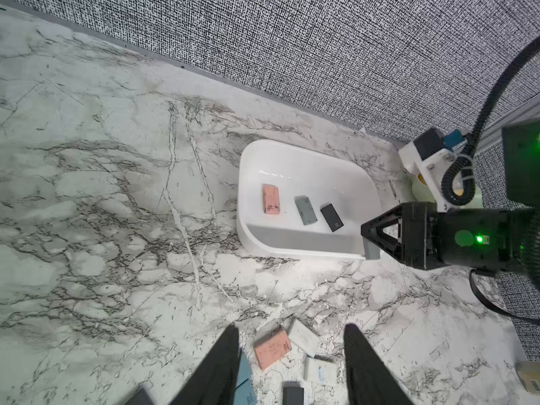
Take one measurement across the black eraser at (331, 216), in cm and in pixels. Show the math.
Real size: about 4.3 cm
Opposite edges: (325, 206), (338, 228)
Apparent size = sqrt((338 - 325)^2 + (228 - 206)^2) = 26 px
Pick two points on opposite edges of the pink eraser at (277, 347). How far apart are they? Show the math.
Real size: about 4.3 cm
Opposite edges: (257, 359), (289, 340)
Apparent size = sqrt((289 - 257)^2 + (359 - 340)^2) = 37 px
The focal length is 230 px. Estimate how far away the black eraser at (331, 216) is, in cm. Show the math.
Depth = focal length * real size / apparent size = 230 * 4.3 / 26 = 38.0 cm
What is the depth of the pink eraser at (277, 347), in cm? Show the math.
Depth = focal length * real size / apparent size = 230 * 4.3 / 37 = 26.7 cm
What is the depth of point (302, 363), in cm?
29.2
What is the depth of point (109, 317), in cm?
23.1
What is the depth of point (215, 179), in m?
0.342
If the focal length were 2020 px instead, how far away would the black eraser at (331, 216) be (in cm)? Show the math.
Depth = focal length * real size / apparent size = 2020 * 4.3 / 26 = 334.1 cm
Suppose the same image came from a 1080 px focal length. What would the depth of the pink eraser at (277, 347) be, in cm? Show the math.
Depth = focal length * real size / apparent size = 1080 * 4.3 / 37 = 125.5 cm
